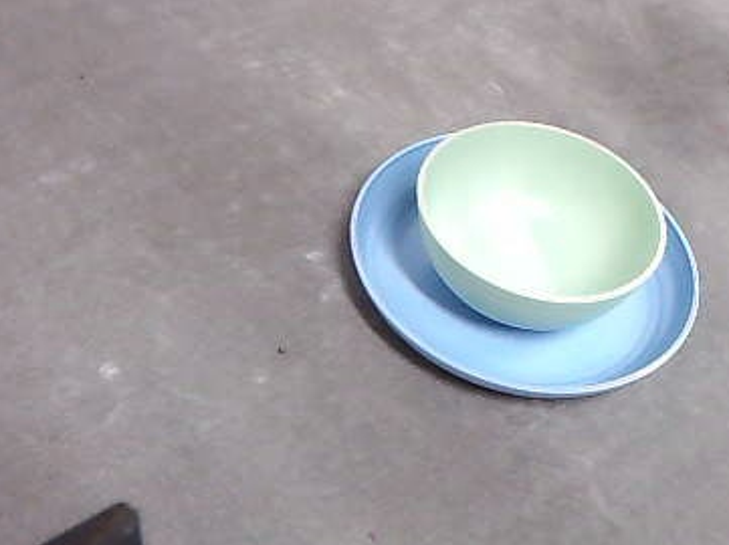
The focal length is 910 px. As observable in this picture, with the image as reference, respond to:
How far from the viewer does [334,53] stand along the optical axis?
65.1 cm

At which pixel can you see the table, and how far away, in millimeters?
(128, 122), 577 millimeters

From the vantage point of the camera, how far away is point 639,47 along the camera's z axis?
0.709 m

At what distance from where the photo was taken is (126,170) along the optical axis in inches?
21.55

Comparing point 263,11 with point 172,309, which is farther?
point 263,11

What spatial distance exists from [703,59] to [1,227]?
1.704 feet

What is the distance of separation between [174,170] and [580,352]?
0.839ft

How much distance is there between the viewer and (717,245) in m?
0.566

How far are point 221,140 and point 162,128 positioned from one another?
0.035 metres

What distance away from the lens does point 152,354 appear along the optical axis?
18.18 inches

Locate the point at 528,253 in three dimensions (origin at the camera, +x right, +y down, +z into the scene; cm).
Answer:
(9.7, -1.2, 53.9)

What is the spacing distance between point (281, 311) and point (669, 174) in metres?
0.291

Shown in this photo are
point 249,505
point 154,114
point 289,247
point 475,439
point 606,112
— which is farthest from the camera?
point 606,112

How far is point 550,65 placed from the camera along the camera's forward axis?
0.677 metres

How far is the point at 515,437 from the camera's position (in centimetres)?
45.0

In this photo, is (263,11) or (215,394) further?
(263,11)

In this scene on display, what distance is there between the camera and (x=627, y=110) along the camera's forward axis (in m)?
0.651

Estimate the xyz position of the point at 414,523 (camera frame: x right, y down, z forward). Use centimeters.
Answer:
(2.3, 11.4, 41.3)
